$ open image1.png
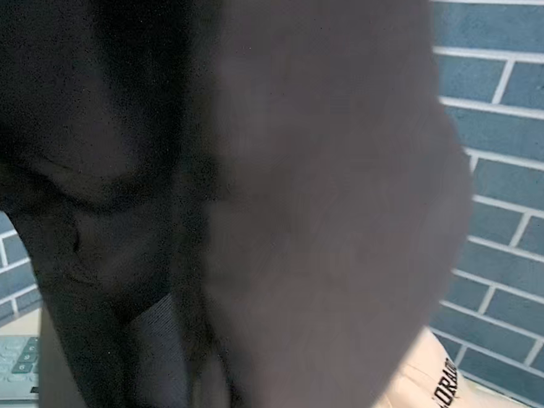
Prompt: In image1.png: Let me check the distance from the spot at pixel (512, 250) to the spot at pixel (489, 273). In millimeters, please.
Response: It comes to 34 millimetres.

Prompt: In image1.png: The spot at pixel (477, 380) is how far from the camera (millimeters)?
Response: Around 559 millimetres.

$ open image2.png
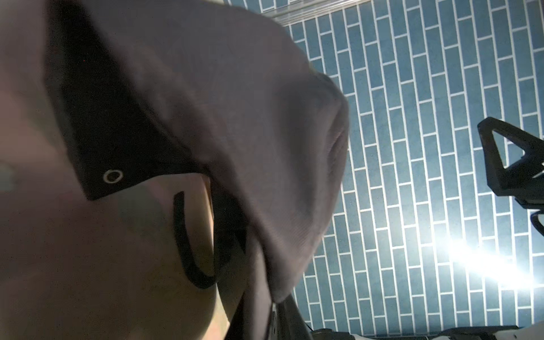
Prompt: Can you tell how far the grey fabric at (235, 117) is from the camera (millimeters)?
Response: Close to 67 millimetres.

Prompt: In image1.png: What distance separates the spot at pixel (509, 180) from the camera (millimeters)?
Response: The camera is 494 millimetres from the spot at pixel (509, 180).

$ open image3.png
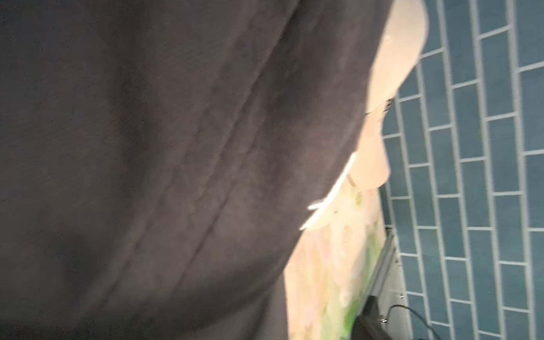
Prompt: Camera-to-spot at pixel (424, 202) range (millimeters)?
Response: The spot at pixel (424, 202) sits about 575 millimetres away.

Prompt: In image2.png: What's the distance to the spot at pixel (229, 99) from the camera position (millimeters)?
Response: It's 67 millimetres away.

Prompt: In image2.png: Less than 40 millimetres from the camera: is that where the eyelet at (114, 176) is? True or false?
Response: False

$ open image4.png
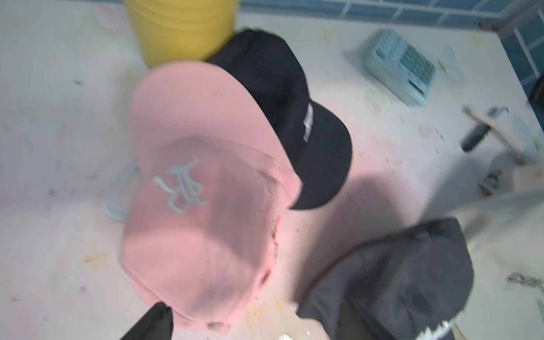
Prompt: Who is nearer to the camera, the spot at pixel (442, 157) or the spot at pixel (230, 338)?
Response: The spot at pixel (230, 338) is nearer.

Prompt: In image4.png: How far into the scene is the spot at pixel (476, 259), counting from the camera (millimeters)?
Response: Depth: 307 millimetres.

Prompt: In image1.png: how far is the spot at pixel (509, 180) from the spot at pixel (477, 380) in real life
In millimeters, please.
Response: Roughly 242 millimetres in a straight line.

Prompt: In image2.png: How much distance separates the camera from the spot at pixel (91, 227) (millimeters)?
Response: About 85 millimetres from the camera.

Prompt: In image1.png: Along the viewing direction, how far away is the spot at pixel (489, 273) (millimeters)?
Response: I'd say 521 millimetres.

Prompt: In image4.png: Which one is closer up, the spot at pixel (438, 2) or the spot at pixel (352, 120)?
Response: It looks like the spot at pixel (352, 120) is nearer.

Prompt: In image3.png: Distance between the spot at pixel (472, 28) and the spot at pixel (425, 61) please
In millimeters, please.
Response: I get 74 millimetres.

